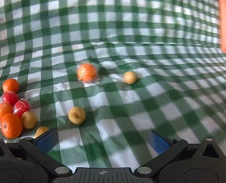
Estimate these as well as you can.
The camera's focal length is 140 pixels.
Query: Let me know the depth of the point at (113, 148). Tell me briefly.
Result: Depth: 166mm.
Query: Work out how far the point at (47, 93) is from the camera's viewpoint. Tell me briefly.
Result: About 236mm.
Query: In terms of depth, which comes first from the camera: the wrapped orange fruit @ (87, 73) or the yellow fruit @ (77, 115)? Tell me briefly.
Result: Should be the yellow fruit.
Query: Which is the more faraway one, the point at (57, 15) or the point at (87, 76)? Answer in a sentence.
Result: The point at (57, 15) lies farther out.
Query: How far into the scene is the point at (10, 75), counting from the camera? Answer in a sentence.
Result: I'd say 272mm.
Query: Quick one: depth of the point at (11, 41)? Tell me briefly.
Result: Somewhere near 333mm.
